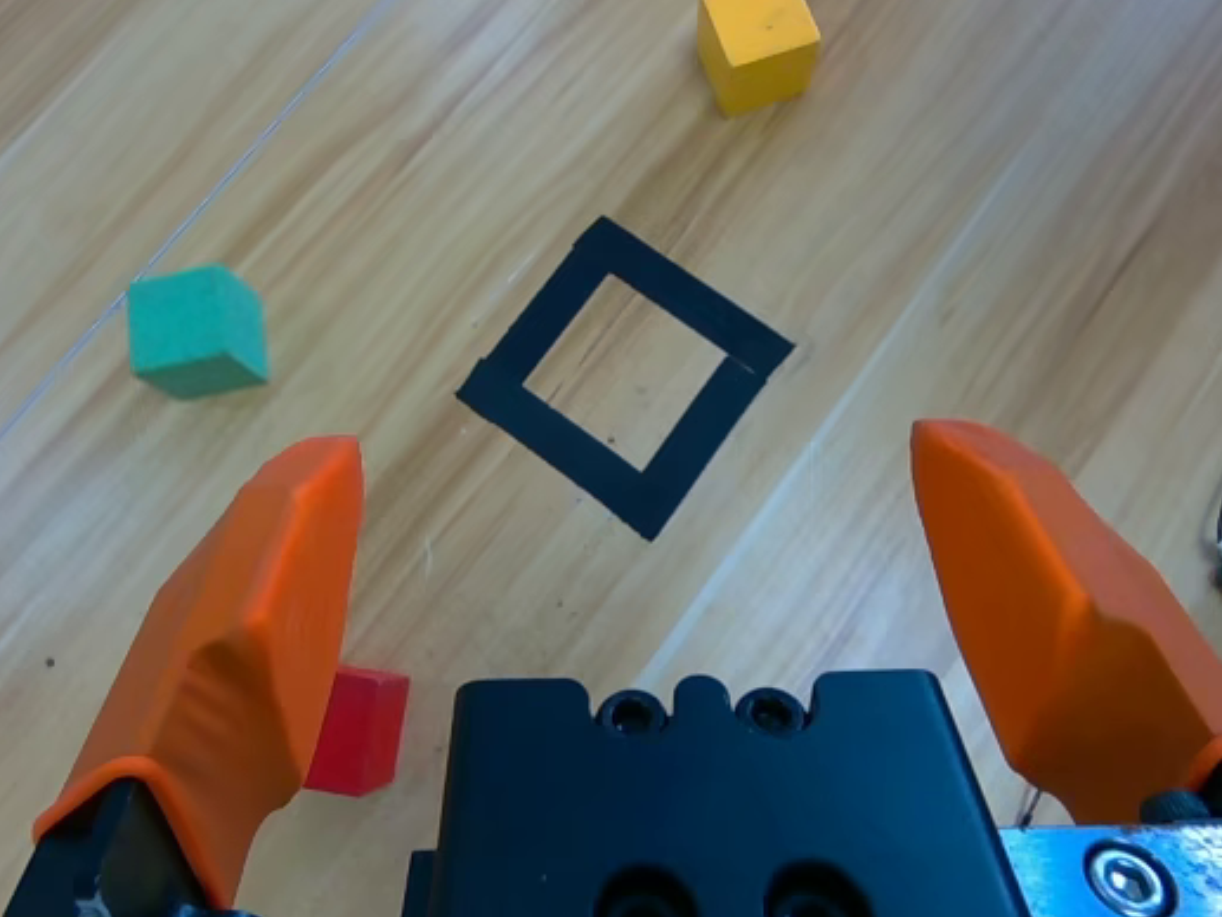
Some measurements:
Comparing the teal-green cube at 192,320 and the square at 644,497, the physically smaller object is the teal-green cube.
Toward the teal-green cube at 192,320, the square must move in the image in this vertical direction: up.
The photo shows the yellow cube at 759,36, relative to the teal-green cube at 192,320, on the right.
